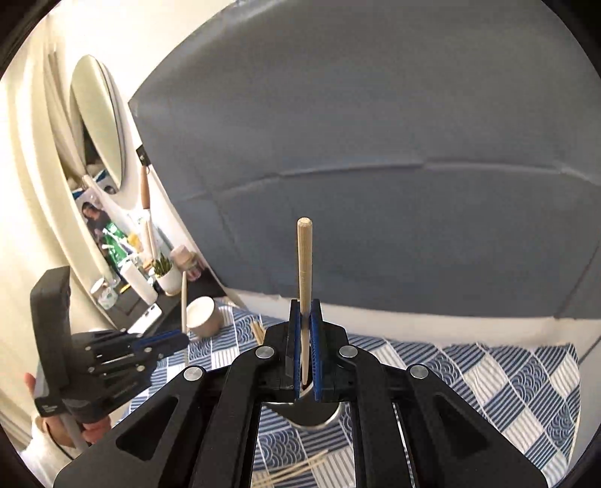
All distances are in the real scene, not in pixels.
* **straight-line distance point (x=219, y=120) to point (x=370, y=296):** 427 millimetres
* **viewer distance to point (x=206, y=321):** 503 millimetres
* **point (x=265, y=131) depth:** 306 millimetres
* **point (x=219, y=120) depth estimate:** 323 millimetres
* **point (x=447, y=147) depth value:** 211 millimetres
